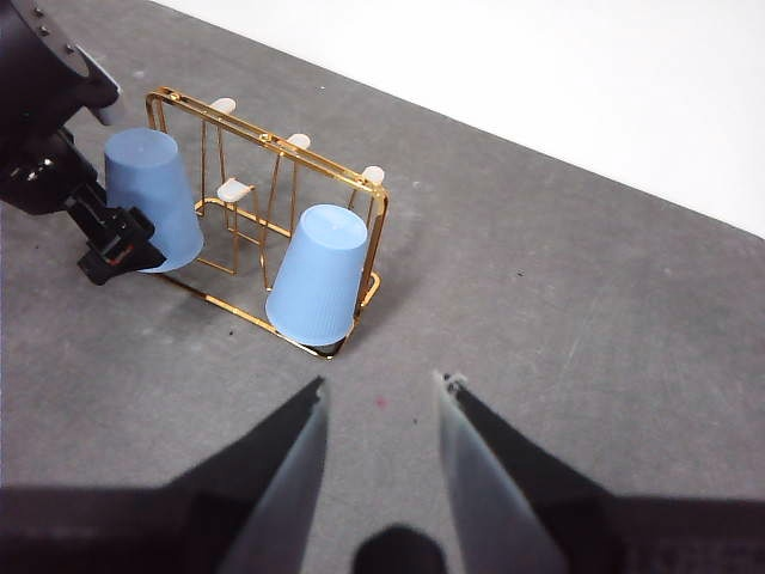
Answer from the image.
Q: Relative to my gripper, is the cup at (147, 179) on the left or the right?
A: left
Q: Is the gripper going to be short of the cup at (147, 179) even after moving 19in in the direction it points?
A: no
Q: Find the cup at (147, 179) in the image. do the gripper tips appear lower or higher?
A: lower
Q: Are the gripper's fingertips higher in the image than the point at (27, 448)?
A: yes
